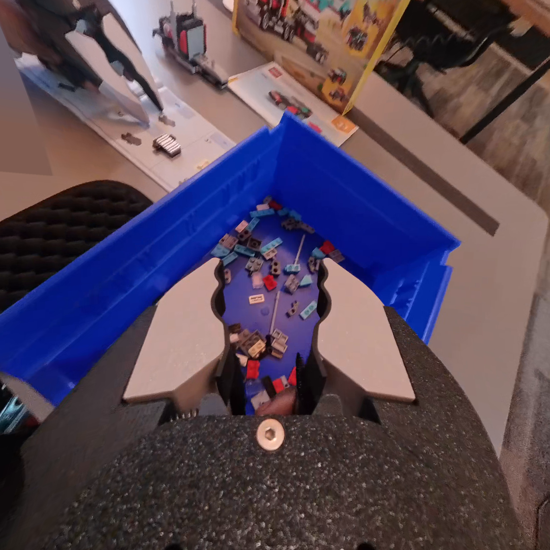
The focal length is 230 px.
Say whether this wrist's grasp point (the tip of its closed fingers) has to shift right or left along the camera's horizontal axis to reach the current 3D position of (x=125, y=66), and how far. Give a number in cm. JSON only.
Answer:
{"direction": "left", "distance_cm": 18.3}

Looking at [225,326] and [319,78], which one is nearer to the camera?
[225,326]

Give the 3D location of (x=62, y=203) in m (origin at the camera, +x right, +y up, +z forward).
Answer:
(-0.205, 0.069, 0.223)

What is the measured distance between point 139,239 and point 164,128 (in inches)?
9.18

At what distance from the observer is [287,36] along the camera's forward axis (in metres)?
0.38

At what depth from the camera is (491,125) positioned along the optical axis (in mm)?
2141

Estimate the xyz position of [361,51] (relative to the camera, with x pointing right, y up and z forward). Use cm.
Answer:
(12.6, 32.9, 33.9)

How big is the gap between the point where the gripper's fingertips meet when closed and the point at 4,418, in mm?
342

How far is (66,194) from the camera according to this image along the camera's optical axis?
226mm

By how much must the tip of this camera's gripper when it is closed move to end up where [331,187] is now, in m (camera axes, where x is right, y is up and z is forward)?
(0.063, 0.088, 0.108)

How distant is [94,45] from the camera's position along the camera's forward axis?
248 millimetres

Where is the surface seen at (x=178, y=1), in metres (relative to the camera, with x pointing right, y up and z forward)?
(-0.176, 0.496, 0.419)

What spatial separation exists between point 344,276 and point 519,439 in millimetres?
1618

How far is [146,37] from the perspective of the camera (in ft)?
1.19

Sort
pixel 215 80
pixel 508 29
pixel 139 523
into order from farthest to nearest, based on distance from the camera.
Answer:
pixel 508 29
pixel 215 80
pixel 139 523

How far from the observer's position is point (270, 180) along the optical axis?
28.7 cm

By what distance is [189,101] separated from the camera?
338 millimetres

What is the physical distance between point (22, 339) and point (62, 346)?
0.099 feet

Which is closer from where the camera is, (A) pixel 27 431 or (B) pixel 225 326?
(B) pixel 225 326

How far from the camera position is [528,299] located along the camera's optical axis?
0.37 m

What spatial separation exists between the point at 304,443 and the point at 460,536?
0.03 metres

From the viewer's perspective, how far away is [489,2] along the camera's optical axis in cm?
104.9

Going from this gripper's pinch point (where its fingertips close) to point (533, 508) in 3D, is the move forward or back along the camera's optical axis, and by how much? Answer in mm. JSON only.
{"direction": "forward", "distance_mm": 815}

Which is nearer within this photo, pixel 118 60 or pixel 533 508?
pixel 118 60

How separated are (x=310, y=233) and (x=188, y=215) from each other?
165 millimetres

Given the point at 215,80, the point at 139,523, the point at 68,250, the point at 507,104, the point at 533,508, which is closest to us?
the point at 139,523

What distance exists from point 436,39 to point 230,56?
1.63 m
